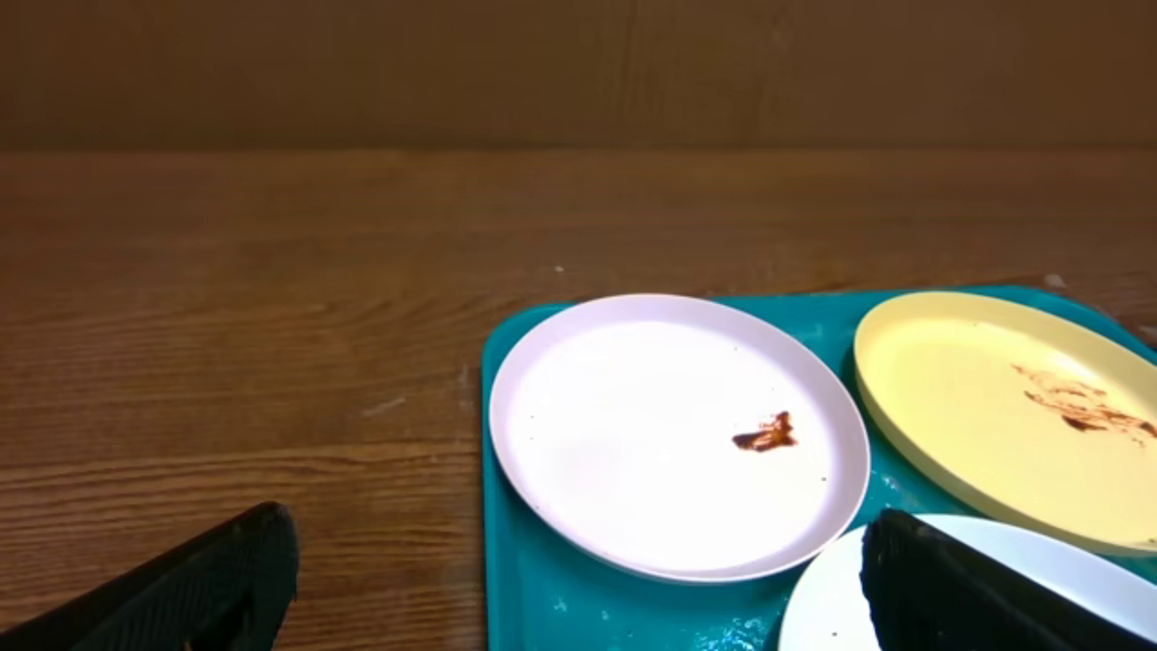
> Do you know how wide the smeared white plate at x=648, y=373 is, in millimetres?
Around 185 millimetres
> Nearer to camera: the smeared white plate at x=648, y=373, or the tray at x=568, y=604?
The tray
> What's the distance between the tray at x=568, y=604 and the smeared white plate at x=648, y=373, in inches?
Around 5.5 inches
